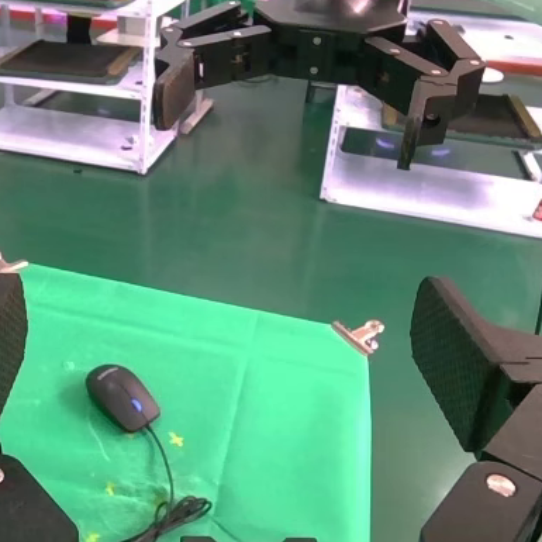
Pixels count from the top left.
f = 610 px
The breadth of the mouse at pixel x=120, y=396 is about 5 centimeters.
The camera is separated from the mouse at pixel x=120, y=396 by 69 centimeters.
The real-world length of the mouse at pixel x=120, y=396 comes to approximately 9 centimeters.
